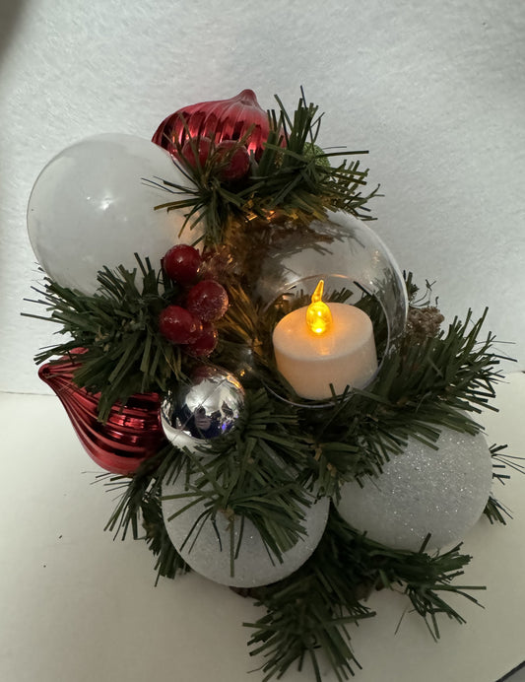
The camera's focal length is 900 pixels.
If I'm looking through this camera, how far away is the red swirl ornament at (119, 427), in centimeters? 35.9 centimetres.
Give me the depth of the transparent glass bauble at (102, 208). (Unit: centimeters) 30.3 centimetres.
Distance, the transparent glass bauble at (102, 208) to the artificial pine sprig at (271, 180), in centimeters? 6.3 centimetres.
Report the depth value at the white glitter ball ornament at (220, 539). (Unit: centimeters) 33.2 centimetres.
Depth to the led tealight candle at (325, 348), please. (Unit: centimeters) 33.1 centimetres.
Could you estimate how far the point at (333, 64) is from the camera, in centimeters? 42.7 centimetres.
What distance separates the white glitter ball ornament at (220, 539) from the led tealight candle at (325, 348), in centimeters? 8.0 centimetres.
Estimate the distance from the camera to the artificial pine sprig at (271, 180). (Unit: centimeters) 32.7 centimetres.
